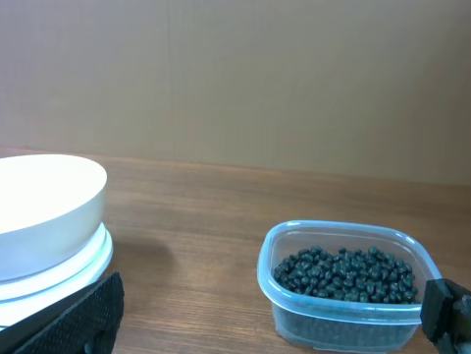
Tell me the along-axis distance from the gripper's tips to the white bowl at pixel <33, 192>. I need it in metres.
It's 0.259 m.
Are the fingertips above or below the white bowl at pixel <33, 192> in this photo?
The fingertips appear below the white bowl at pixel <33, 192> in the photo.
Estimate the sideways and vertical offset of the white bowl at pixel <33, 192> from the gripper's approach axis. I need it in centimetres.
You'd move 29.3 cm to the left and 10.2 cm down.
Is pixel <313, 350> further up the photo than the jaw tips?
No.
